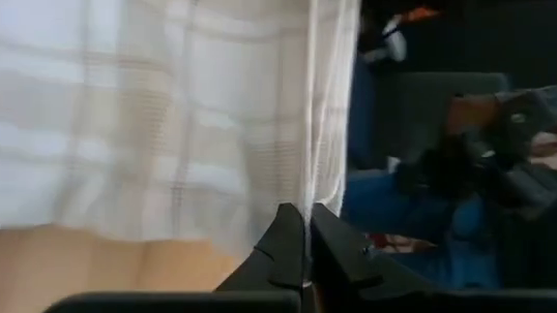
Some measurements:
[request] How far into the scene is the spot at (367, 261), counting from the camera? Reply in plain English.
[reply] I'd say 7 cm.
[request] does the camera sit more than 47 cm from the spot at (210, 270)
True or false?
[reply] false
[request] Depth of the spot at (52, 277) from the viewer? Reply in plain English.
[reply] Roughly 12 cm.
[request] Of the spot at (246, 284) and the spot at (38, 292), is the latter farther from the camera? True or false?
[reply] true
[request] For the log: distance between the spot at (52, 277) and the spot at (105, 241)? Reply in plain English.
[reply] Straight line: 2 cm.
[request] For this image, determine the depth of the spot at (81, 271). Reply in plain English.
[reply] It's about 13 cm away.
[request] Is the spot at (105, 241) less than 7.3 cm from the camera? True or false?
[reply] false
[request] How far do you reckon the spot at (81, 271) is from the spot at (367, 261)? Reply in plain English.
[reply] About 12 cm apart.
